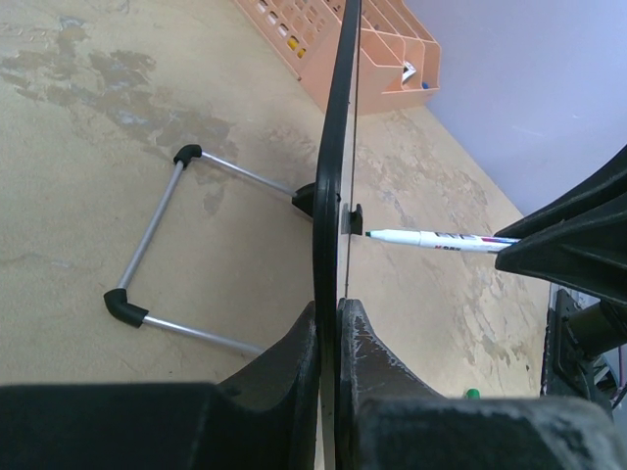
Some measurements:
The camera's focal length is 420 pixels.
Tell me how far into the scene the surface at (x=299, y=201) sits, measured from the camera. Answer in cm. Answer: Around 38.8cm.
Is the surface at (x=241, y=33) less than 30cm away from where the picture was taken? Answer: nope
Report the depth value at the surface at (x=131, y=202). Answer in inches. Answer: 11.7in or so.
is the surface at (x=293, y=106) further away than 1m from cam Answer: nope
